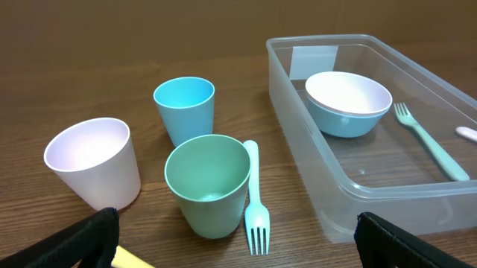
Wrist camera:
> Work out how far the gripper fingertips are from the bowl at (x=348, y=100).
The gap is 34.4 cm.
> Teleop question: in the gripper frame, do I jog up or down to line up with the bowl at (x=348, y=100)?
Move the gripper down.
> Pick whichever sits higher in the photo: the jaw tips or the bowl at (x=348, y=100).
In the photo, the bowl at (x=348, y=100) appears higher than the jaw tips.
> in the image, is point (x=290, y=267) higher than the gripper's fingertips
No.
